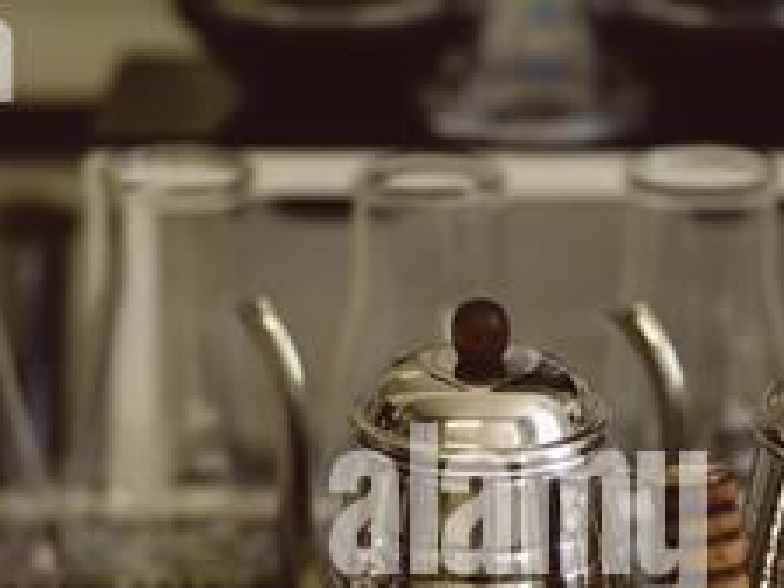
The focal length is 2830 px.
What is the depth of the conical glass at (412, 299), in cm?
121.9
